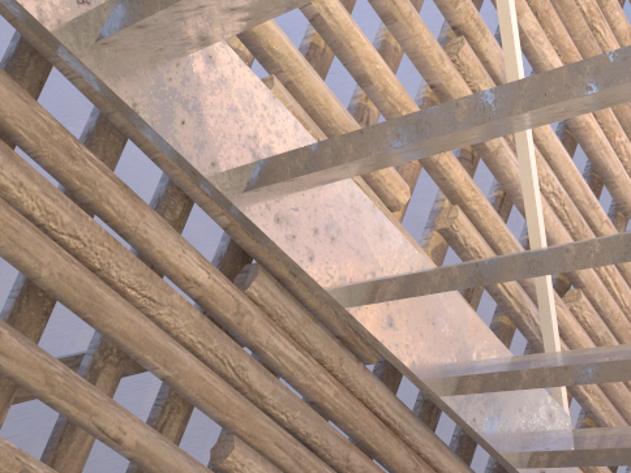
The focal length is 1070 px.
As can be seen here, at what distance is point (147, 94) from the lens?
3.23 feet

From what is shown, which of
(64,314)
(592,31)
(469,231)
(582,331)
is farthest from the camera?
(64,314)

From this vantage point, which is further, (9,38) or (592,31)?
(9,38)

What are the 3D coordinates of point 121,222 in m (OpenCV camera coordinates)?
(-0.16, -0.01, 0.98)

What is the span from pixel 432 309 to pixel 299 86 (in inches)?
9.3

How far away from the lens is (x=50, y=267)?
92 centimetres

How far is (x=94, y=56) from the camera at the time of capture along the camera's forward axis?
956mm

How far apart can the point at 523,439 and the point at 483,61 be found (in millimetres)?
418

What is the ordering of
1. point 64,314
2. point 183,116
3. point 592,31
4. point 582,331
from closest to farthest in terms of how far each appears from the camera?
1. point 183,116
2. point 582,331
3. point 592,31
4. point 64,314

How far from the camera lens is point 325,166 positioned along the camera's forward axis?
3.10ft

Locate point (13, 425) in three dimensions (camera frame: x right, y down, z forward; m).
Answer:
(-0.72, 0.43, 2.69)

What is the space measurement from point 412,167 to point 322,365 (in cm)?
31

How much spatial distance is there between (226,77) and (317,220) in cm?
14

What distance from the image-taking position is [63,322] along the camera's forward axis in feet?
9.28

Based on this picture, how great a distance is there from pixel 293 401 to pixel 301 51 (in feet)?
1.23

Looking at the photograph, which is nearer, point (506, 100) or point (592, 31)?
point (506, 100)

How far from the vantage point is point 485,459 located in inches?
144

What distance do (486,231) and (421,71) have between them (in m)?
0.18

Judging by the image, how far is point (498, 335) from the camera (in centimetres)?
142

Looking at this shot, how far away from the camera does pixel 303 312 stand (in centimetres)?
110

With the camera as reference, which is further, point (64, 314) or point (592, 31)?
point (64, 314)

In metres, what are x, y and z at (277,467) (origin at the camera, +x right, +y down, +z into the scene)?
(-0.04, 0.21, 1.06)

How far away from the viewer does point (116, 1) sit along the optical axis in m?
0.91
